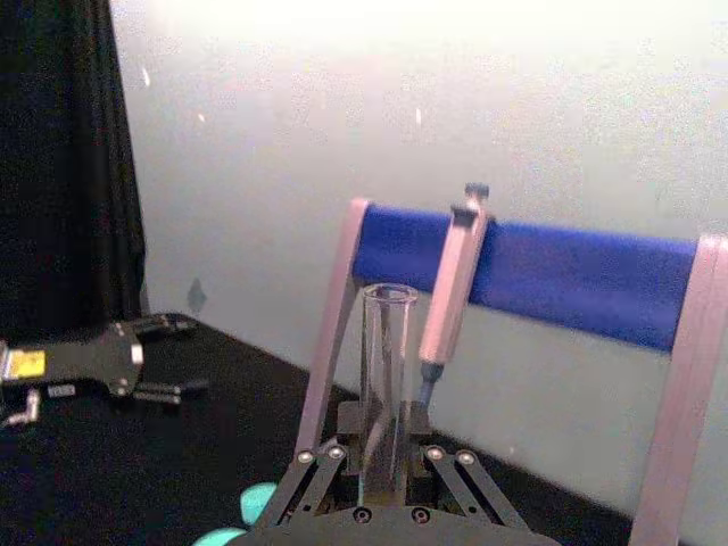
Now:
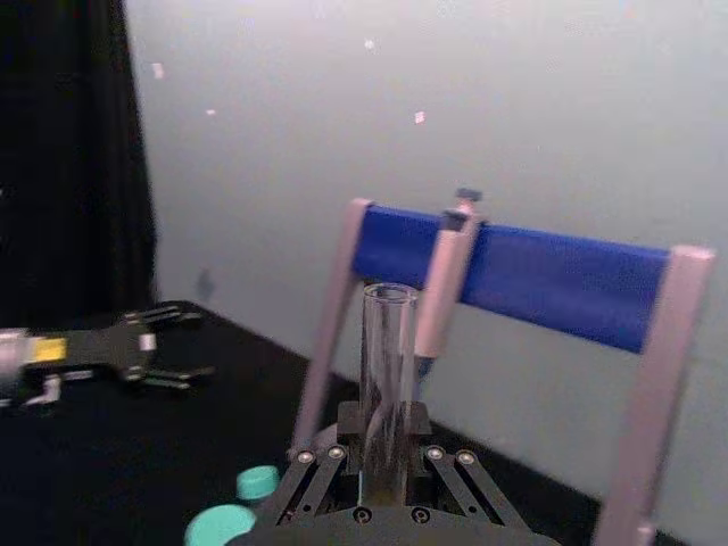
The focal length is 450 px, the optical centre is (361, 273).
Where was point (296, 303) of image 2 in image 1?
[291, 311]
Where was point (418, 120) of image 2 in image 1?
[417, 119]
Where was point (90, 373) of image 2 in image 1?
[73, 389]
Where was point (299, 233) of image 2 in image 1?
[294, 240]
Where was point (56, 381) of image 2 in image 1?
[37, 398]
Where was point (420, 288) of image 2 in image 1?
[423, 288]
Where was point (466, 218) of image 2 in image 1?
[474, 215]
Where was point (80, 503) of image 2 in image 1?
[64, 531]
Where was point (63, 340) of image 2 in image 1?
[43, 353]
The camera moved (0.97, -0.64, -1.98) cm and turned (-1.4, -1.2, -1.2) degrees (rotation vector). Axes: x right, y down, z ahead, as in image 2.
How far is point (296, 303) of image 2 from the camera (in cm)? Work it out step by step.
In image 1: (291, 311)
Lens distortion: small
With the camera's turn undone = (291, 311) rotated by (1.4, 1.2, 1.2) degrees = (300, 298)
Parallax in y = 298 − 303 = -5 px, too small to triangulate
Estimated depth ≈ 70.4 cm
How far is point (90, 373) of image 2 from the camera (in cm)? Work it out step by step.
In image 1: (73, 389)
Lens distortion: small
With the camera's turn undone = (73, 389) rotated by (1.4, 1.2, 1.2) degrees = (86, 370)
Parallax in x = 86 − 90 = -4 px, too small to triangulate
Estimated depth ≈ 38.1 cm
